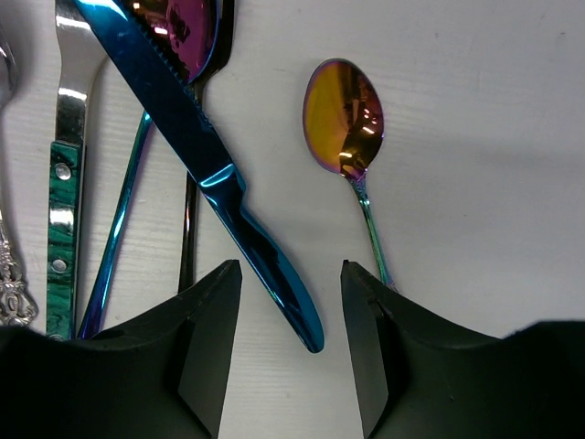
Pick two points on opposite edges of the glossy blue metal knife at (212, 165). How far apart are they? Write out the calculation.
Real size: about 1.9 cm
Edge pixels: (193, 178), (229, 154)
Size in pixels = sqrt((229 - 193)^2 + (178 - 154)^2) = 43 px
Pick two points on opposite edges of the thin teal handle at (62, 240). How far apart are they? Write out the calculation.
Real size: about 1.3 cm
Edge pixels: (47, 240), (77, 241)
Size in pixels = sqrt((77 - 47)^2 + (241 - 240)^2) = 30 px
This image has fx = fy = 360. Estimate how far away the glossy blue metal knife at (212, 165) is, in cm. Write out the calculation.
Depth = focal length * real size / size in pixels = 360 * 1.9 / 43 = 15.9 cm
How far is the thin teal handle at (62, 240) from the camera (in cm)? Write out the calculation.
Depth = focal length * real size / size in pixels = 360 * 1.3 / 30 = 15.6 cm
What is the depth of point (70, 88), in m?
0.146
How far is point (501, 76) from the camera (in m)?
0.158
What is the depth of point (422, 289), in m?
0.195
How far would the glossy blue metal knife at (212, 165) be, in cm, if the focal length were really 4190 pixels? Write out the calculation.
Depth = focal length * real size / size in pixels = 4190 * 1.9 / 43 = 185.1 cm
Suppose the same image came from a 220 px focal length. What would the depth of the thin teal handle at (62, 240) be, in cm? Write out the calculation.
Depth = focal length * real size / size in pixels = 220 * 1.3 / 30 = 9.5 cm
